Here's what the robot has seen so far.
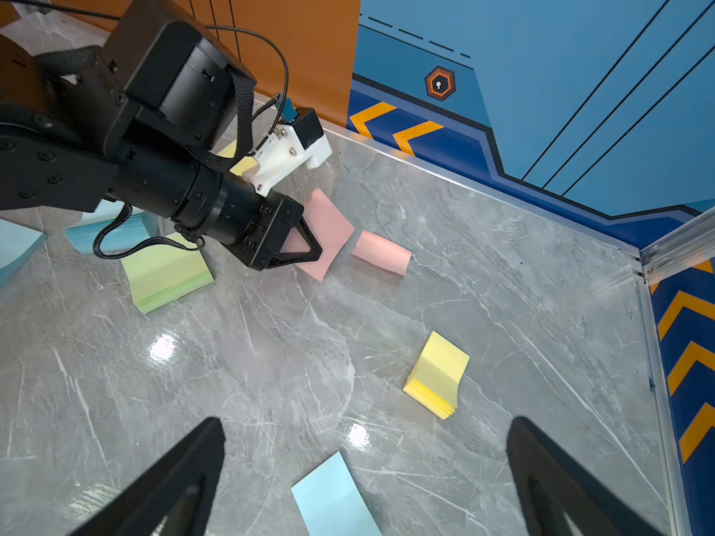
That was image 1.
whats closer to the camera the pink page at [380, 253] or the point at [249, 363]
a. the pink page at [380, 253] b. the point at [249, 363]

b.

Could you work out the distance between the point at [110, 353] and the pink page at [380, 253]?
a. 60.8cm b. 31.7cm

b.

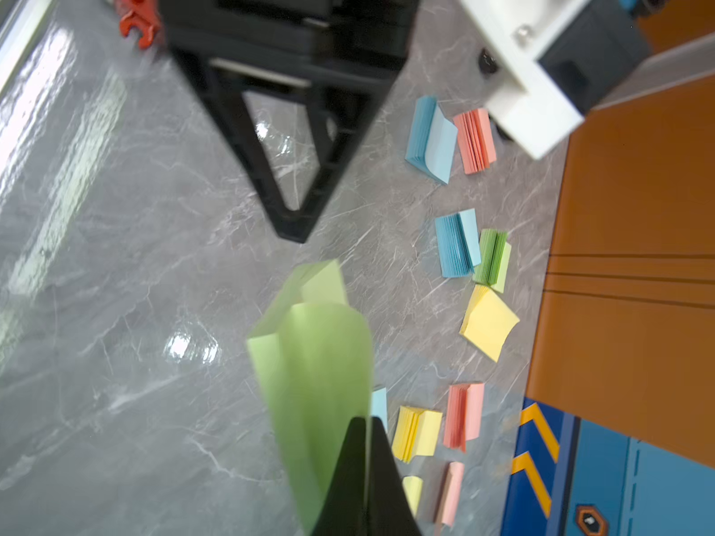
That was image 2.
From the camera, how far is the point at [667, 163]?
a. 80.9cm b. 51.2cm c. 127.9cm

b.

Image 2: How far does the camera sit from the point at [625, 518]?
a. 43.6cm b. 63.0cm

a.

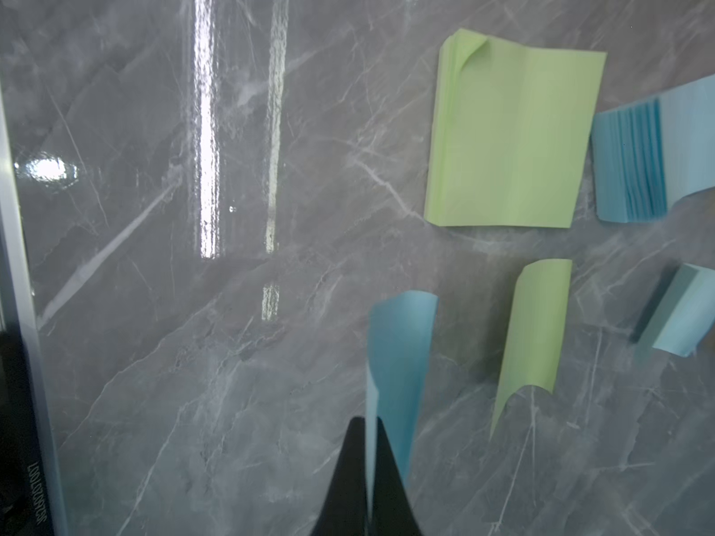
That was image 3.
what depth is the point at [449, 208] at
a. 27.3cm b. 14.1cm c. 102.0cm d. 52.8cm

b.

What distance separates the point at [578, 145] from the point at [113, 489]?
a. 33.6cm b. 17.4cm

a.

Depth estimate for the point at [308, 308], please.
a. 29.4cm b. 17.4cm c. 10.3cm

b.

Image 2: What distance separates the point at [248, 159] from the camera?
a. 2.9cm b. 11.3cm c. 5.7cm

b.

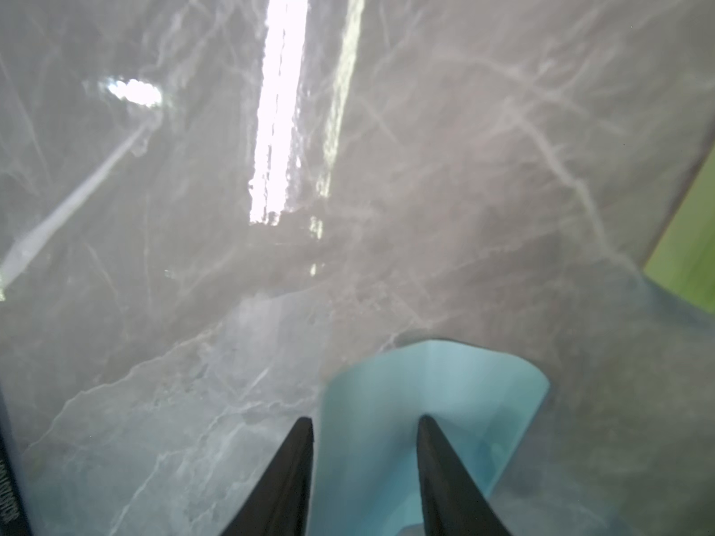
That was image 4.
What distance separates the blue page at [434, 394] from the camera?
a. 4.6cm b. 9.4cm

b.

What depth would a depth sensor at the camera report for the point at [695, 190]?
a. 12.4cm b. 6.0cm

b.

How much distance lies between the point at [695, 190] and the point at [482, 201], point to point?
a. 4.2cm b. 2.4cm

a.

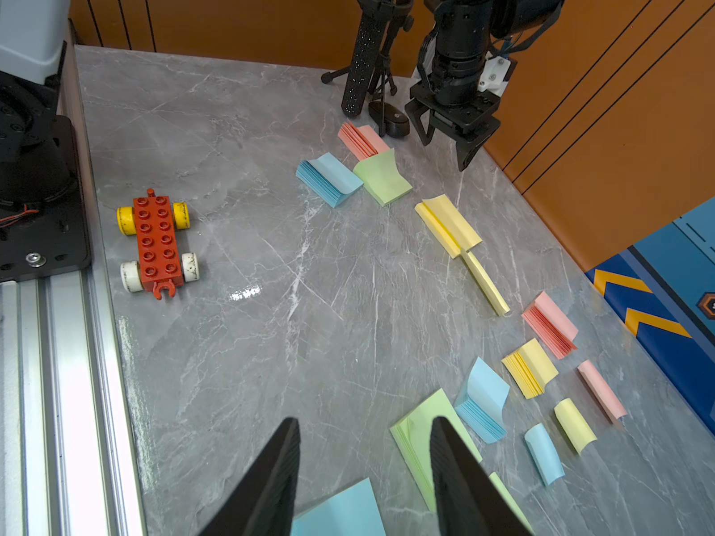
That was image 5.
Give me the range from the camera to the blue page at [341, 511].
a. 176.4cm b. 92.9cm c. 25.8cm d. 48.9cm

c.

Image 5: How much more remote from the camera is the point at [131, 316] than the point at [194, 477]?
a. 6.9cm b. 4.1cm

b.

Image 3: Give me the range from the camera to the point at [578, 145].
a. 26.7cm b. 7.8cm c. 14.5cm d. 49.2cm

c.

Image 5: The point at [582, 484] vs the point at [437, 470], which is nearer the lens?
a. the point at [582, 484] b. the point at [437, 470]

b.

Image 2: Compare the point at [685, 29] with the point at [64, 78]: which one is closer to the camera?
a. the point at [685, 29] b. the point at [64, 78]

b.

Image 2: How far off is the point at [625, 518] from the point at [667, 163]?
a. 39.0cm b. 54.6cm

b.

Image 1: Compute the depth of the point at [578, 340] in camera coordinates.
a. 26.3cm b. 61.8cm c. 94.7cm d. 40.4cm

d.

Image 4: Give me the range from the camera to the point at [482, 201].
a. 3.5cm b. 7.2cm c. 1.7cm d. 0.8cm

b.

